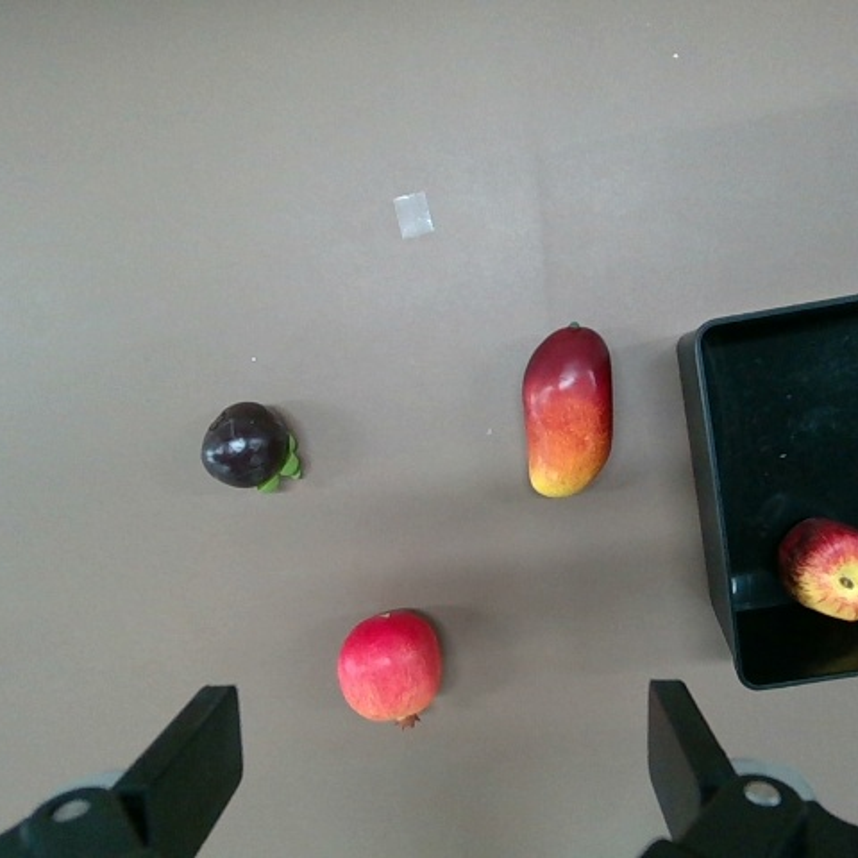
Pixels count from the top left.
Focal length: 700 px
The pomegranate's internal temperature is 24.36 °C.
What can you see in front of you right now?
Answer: Several fruits, including a mango, a pomegranate and a dark purple one with green leaves, lie on a grey-brown surface beside a black tray holding another red and yellow fruit.
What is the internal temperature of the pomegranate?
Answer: 24.36 °C
Would a move to the left bring the gripper in line with the round red fruit at (390, 665)? Answer yes or no.
Answer: yes
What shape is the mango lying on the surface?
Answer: It is an elongated oval, slightly curved.
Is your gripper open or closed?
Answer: Open
